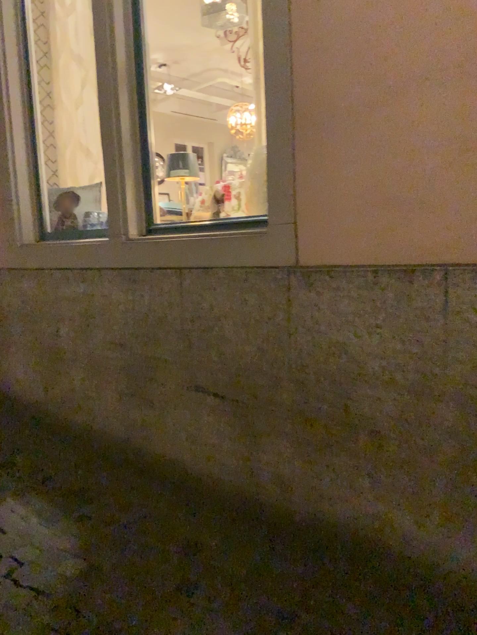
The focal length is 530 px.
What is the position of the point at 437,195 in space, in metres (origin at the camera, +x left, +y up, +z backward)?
(-0.67, 0.38, -1.76)

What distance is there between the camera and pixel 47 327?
331cm

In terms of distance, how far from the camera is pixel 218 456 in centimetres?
250

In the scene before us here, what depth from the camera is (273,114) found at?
6.90ft

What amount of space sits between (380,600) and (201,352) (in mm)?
1236

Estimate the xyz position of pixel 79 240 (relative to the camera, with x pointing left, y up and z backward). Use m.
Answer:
(0.94, 0.42, -3.15)

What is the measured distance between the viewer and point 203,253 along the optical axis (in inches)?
95.8

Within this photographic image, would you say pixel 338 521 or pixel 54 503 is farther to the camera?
pixel 54 503

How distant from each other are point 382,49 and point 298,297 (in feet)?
3.08

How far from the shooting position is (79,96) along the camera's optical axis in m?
3.54

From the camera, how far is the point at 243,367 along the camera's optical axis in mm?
2340

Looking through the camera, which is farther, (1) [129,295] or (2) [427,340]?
(1) [129,295]

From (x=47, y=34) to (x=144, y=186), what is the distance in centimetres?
160

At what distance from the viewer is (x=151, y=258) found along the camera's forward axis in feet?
8.66

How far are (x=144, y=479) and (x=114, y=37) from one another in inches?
90.8

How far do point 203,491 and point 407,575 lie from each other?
1000 mm

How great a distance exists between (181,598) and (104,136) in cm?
223

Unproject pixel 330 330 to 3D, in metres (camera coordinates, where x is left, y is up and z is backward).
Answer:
(-0.36, -0.08, -2.05)

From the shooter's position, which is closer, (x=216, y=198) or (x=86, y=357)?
(x=216, y=198)

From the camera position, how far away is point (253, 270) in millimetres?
2270

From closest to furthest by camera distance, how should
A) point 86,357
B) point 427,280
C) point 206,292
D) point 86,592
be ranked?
point 427,280
point 86,592
point 206,292
point 86,357

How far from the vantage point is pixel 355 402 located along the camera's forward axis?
2.01 meters

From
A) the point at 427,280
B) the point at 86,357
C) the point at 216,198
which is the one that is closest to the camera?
the point at 427,280
